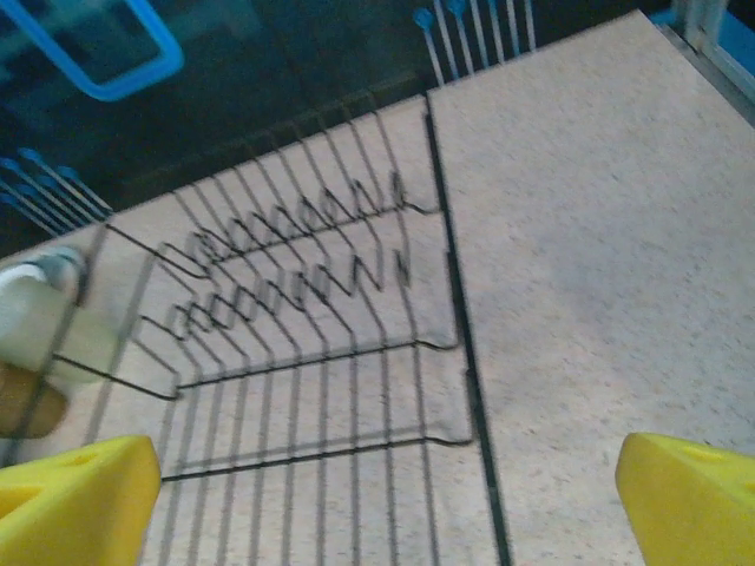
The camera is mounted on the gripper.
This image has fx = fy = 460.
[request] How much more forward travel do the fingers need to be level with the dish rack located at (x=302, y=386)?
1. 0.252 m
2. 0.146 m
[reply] 1
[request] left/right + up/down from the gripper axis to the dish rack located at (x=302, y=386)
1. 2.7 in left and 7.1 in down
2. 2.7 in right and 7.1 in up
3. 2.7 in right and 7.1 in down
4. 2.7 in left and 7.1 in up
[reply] 1
